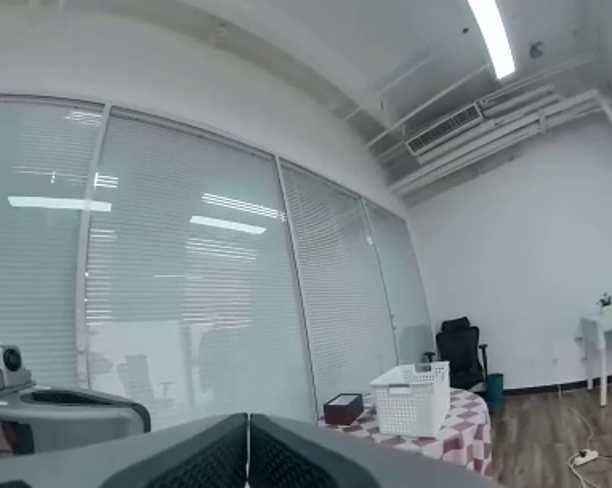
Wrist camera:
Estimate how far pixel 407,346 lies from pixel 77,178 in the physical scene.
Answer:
~2719 millimeters
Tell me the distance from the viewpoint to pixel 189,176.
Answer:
~1179 millimeters
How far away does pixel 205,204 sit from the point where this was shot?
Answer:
~1181 millimeters
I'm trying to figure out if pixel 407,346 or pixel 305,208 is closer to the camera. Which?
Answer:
Pixel 305,208
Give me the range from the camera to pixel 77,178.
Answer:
~745 millimeters
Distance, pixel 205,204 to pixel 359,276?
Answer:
~1289 millimeters
